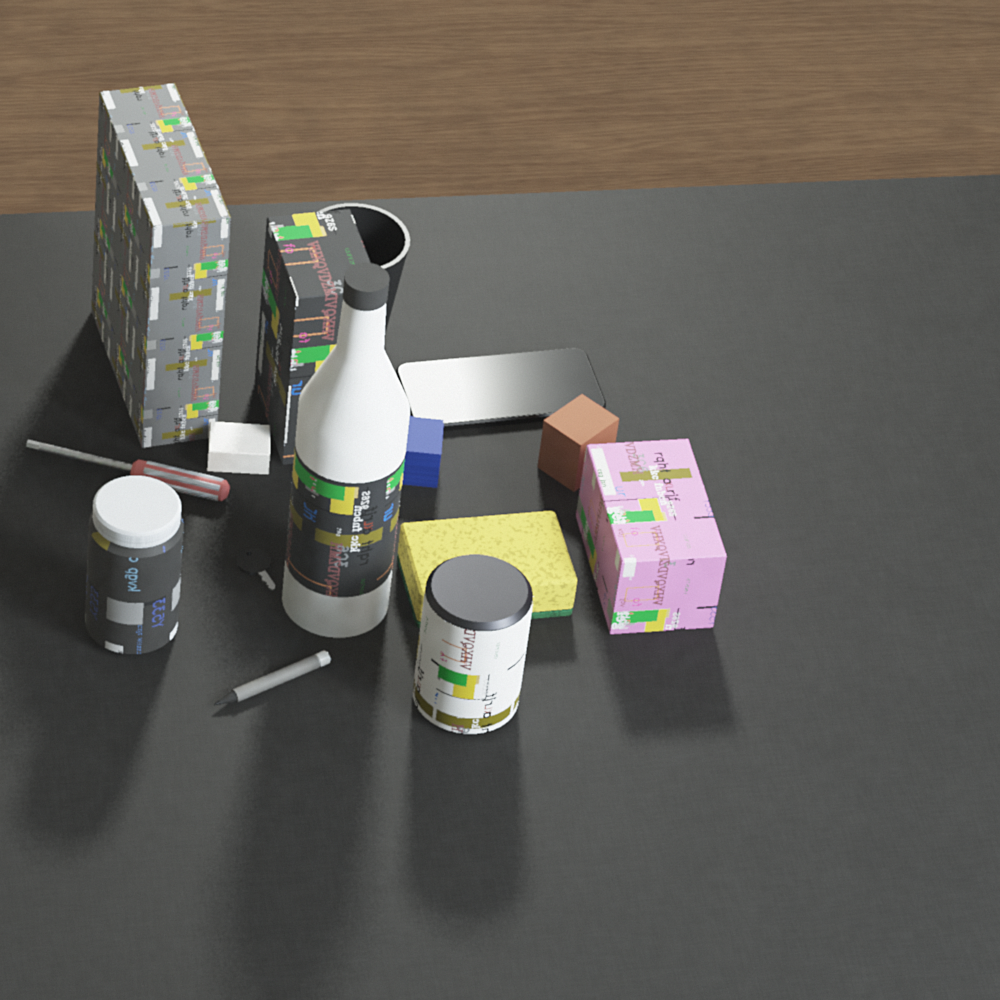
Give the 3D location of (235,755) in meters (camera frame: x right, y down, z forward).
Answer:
(-0.181, 0.175, 2.696)

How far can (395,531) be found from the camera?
9.045 feet

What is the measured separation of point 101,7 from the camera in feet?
15.50

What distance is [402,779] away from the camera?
2695 mm

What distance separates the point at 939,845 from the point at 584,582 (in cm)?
33.5

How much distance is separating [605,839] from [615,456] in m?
0.31

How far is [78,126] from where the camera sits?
4.55m

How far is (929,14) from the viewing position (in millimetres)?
4881

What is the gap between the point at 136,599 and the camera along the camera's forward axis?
271.2cm

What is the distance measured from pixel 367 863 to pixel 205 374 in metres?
0.43

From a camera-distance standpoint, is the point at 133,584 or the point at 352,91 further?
the point at 352,91

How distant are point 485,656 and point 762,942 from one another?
269 millimetres

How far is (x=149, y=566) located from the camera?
2693 millimetres

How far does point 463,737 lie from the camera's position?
273.0 centimetres

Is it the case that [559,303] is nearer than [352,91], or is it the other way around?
[559,303]

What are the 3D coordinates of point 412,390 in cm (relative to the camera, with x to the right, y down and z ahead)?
(-6.6, -8.3, 297.5)
